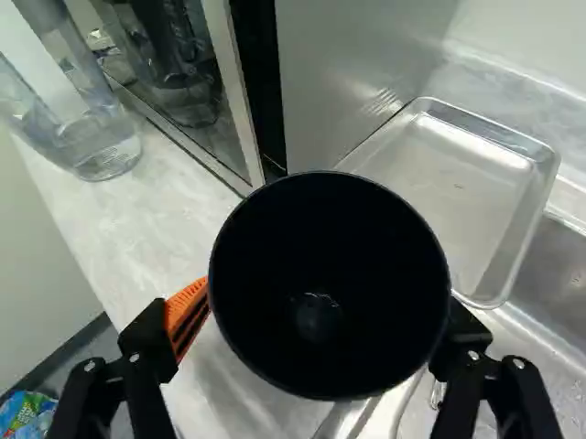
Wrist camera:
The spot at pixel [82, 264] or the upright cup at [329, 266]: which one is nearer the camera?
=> the upright cup at [329, 266]
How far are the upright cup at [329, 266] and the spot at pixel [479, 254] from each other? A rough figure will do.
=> ~21cm
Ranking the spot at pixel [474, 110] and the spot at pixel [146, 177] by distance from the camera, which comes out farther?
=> the spot at pixel [474, 110]
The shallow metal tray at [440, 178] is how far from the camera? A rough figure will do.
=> ~32cm
